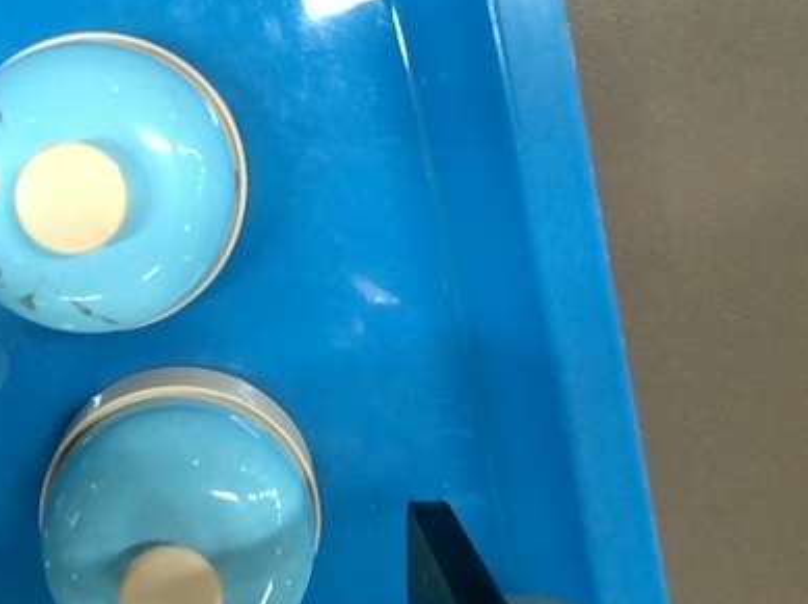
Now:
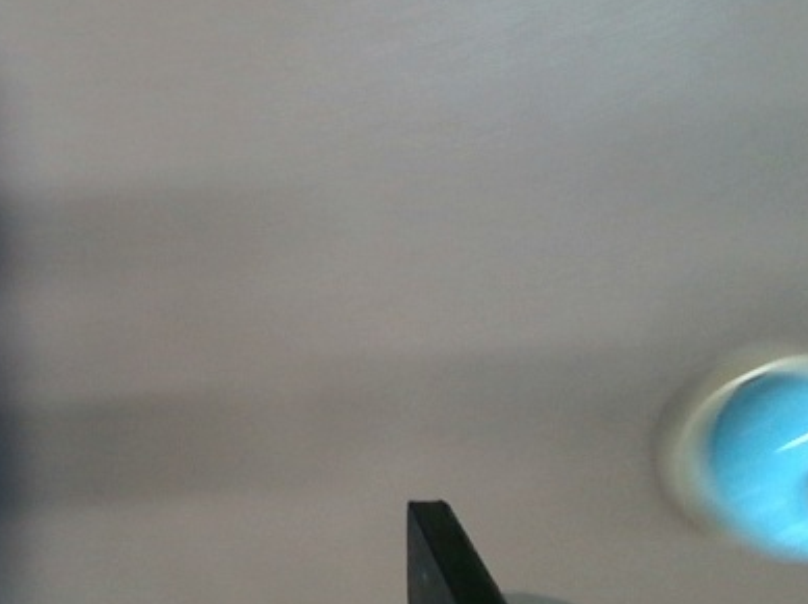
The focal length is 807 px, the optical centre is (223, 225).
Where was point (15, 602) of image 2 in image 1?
[685, 518]
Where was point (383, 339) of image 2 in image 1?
out of view
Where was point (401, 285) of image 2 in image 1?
out of view
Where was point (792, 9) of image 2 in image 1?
out of view
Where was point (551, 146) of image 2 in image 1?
out of view
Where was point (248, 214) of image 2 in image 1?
out of view
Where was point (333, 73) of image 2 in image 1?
out of view
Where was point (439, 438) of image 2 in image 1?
out of view
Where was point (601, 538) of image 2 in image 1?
out of view
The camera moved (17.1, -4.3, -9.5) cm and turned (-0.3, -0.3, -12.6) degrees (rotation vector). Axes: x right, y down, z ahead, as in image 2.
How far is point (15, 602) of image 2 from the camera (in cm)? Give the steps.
Same point in image 1: (685, 518)
Lens distortion: small
Without the rotation = (685, 518) rotated by (0.3, 0.3, 12.6) degrees = (615, 608)
Disparity in x = 615 - 15 = 600 px
Pixels from centre = 615 - 223 = 392 px
Depth = (focal length × move right - pixels from centre × move ahead) / disparity = (807 × 17.1 - 392 × (-9.5)) / 600 = (13799.7 - (-3724)) / 600 = 17523.7 / 600 = 29.2 cm
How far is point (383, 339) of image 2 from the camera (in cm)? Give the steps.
Same point in image 1: out of view, so can't triangulate
Depth ≈ 27.3 cm
